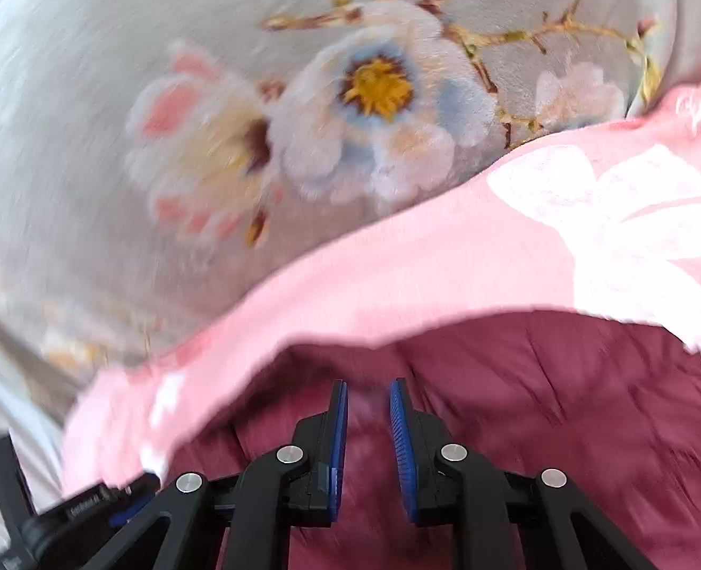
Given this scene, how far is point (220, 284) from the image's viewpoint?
1.454 ft

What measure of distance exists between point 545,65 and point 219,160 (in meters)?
0.353

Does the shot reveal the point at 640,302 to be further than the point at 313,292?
No

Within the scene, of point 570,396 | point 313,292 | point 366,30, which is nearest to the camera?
point 570,396

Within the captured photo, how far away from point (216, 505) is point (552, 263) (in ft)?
0.791

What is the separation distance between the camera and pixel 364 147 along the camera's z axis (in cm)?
32.3

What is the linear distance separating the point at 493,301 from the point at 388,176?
19.8cm

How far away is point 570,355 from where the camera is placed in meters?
0.136

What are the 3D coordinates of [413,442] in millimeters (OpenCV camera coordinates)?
(17, 44, 83)

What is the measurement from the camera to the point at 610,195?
208 mm

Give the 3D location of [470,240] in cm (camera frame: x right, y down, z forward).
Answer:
(10.3, -4.0, 26.9)

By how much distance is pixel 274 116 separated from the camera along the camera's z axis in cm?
28.2

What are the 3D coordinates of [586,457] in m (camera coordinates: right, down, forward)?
(0.101, 0.072, 0.100)

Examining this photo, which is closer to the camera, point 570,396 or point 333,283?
point 570,396

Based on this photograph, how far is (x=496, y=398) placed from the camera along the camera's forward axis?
143 mm

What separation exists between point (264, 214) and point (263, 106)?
13.0 cm

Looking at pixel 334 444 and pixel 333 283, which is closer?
pixel 334 444

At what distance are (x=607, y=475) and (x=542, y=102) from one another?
35.3 cm

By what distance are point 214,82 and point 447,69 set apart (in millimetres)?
216

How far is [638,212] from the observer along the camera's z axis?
180 millimetres

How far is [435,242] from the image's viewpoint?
0.289m

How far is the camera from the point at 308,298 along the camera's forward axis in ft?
1.065

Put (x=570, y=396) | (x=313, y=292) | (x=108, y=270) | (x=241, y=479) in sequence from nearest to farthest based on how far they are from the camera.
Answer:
1. (x=241, y=479)
2. (x=570, y=396)
3. (x=313, y=292)
4. (x=108, y=270)
